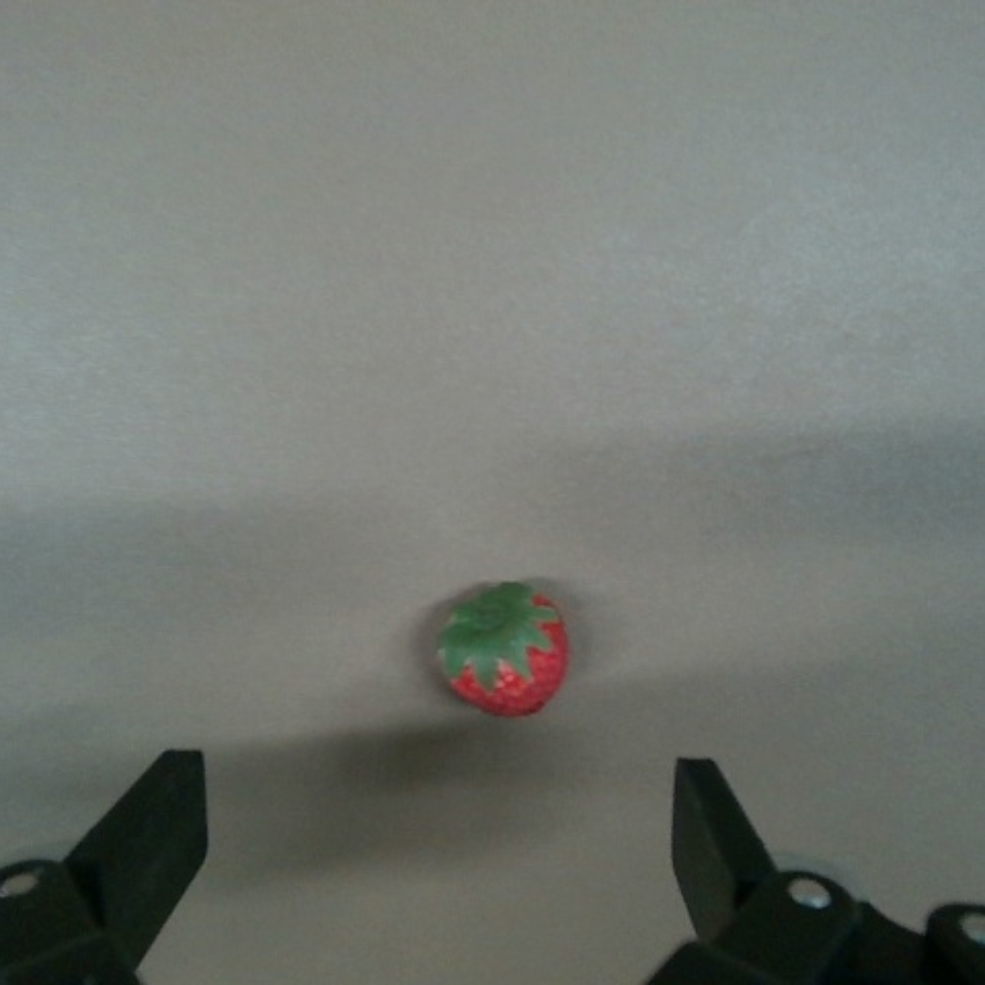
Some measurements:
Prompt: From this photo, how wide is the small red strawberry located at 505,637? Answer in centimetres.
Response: Around 3.1 centimeters

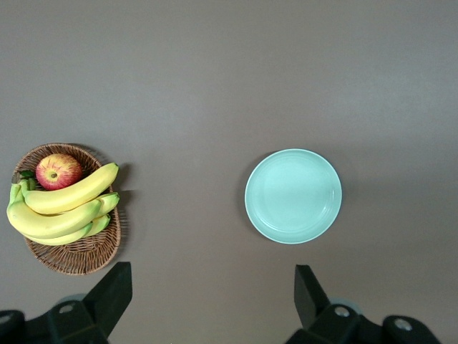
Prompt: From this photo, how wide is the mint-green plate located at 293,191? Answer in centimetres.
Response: Around 19.9 centimeters

